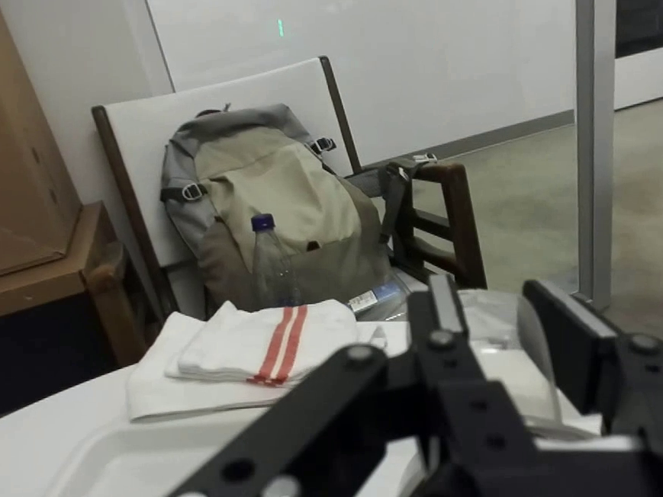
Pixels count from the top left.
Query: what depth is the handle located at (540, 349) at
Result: 14.6 centimeters
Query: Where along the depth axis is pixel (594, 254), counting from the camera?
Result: 162.9 centimeters
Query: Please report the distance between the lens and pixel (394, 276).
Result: 99.9 centimeters
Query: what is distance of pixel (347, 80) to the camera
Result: 216.4 centimeters
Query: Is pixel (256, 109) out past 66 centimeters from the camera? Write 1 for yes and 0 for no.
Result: 1
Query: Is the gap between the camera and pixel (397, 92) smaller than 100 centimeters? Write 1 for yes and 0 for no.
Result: 0
